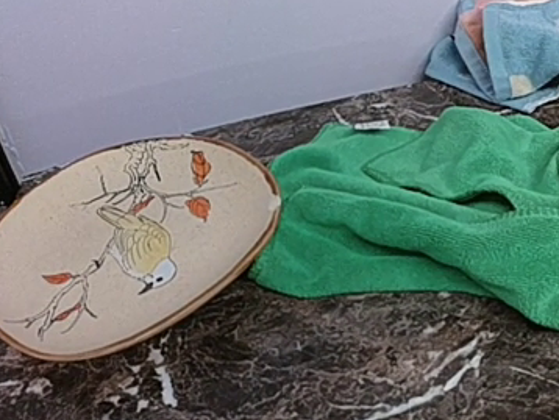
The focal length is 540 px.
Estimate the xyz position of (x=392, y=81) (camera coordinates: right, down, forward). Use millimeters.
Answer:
(108, -123, 496)

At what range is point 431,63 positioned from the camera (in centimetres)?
46.4

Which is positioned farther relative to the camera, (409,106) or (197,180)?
(409,106)

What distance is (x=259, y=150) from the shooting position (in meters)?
0.407

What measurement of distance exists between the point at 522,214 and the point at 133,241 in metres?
0.220

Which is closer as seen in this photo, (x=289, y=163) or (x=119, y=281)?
(x=119, y=281)

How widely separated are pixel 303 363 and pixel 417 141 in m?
0.183

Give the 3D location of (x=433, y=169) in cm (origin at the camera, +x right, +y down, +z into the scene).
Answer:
(9.3, -2.4, 31.6)

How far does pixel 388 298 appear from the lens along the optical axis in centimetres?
26.6

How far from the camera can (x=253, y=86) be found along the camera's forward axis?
0.477m

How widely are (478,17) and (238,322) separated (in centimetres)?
32.5

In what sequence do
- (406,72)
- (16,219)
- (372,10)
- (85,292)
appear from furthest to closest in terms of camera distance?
(406,72)
(372,10)
(16,219)
(85,292)

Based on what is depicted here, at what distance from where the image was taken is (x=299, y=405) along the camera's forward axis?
22.6 centimetres

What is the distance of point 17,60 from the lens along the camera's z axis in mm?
425

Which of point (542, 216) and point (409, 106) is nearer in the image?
point (542, 216)

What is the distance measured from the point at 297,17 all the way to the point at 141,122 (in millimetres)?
169

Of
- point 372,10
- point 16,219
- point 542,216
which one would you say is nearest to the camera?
point 542,216

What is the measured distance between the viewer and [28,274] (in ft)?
1.010

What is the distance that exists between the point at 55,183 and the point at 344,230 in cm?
21.9

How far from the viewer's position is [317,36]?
0.460m

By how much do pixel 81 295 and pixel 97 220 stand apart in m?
0.073

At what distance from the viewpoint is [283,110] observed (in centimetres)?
49.4

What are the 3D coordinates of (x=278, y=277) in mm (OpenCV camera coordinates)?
(-1, 35, 277)
